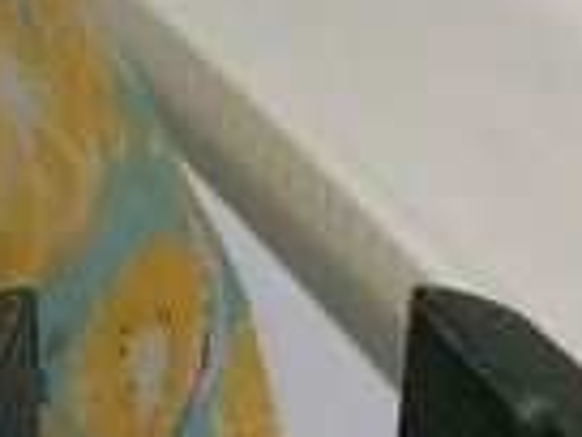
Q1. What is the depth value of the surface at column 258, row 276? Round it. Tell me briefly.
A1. That's 25cm.

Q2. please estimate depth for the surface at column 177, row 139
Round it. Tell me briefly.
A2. Maybe 28cm.

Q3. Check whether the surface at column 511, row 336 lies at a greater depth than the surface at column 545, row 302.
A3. No.

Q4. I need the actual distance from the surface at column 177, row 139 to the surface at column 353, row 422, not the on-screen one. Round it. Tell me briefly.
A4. It comes to 11cm.

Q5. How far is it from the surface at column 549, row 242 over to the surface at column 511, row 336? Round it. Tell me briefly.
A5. My estimate is 16cm.

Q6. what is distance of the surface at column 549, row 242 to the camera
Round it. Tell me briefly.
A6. Maybe 24cm.

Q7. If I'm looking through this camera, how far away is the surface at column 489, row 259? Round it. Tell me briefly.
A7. Its depth is about 24cm.

